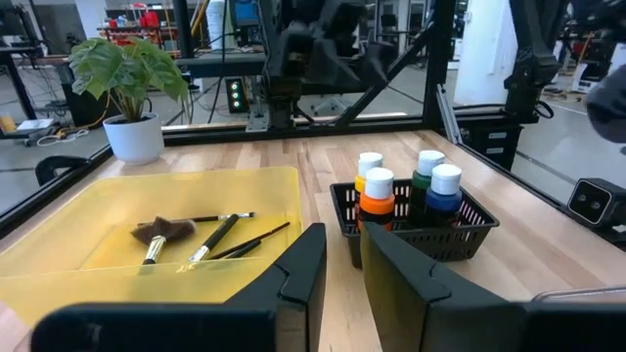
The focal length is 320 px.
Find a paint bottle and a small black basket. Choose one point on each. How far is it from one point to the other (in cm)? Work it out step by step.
Paint bottle: at (377, 204), depth ≈ 30.3 cm
Small black basket: at (451, 243), depth ≈ 31.7 cm
Difference in the image plane ≈ 8.8 cm
Depth difference = 31.7 - 30.3 = 1.4 cm
Straight-line distance = √(difference in the image plane² + depth difference²) = √(8.8² + 1.4²) = 8.9 cm
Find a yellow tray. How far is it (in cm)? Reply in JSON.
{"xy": [81, 241], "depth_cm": 35.5}
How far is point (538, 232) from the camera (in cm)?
37.7
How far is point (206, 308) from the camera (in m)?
0.035
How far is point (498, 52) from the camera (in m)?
3.373
